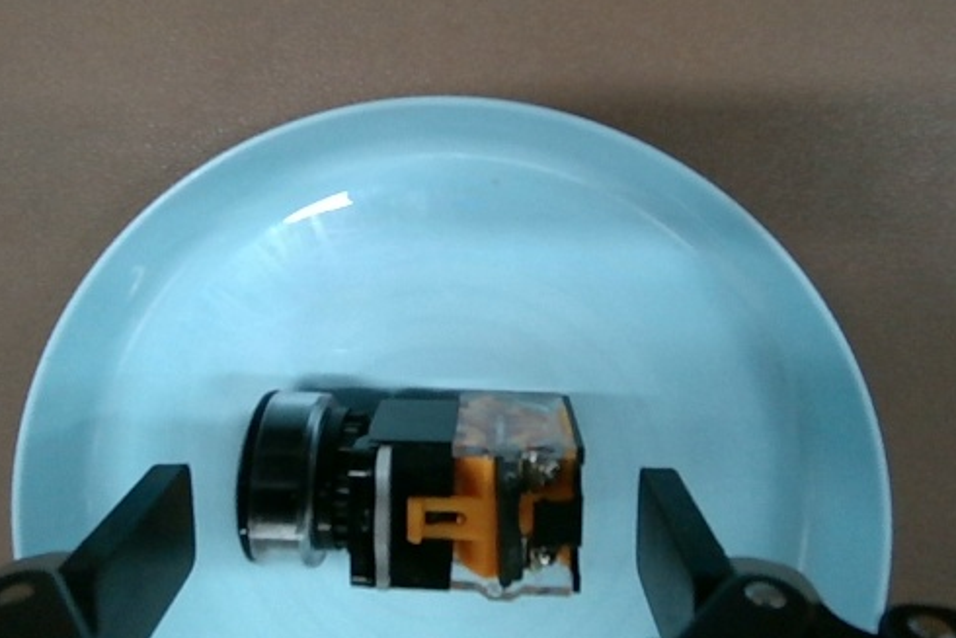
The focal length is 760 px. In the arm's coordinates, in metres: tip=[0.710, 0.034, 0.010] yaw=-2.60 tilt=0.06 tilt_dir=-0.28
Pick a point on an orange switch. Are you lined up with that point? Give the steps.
Orange switch: pixel (418, 512)
Where the gripper would land: (415, 508)
Gap right in the picture ≈ 0.003 m
Gap up in the picture ≈ 0.010 m
Picture right, in the arm's axes = (cos(yaw), sin(yaw)) = (cos(-2.60), sin(-2.60)) = (-0.857, -0.516)
Picture up, in the arm's axes = (-sin(yaw), cos(yaw)) = (0.516, -0.857)
Move = gap right × picture right + gap up × picture up = 0.003 × (-0.857, -0.516) + 0.010 × (0.516, -0.857) = (0.003, -0.010) m
Target = tip + move = (0.710, 0.034) + (0.003, -0.010) = (0.713, 0.024) m
Distance to move = √(0.003² + (-0.010)²) = 0.010 m
Lined up (within 0.02 m)? 0.010 < 0.02, so yes
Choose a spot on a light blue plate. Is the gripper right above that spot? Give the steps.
Light blue plate: pixel (418, 237)
Where the gripper would land: (415, 508)
Gap right in the picture ≈ 0.001 m
Gap up in the picture ≈ 0.059 m
Picture right, in the arm's axes = (cos(yaw), sin(yaw)) = (cos(-2.60), sin(-2.60)) = (-0.857, -0.516)
Picture up, in the arm's axes = (-sin(yaw), cos(yaw)) = (0.516, -0.857)
Move = gap right × picture right + gap up × picture up = 0.001 × (-0.857, -0.516) + 0.059 × (0.516, -0.857) = (0.030, -0.051) m
Target = tip + move = (0.710, 0.034) + (0.030, -0.051) = (0.740, -0.017) m
Distance to move = √(0.030² + (-0.051)²) = 0.059 m
Lined up (within 0.02 m)? 0.059 ≥ 0.02, so no
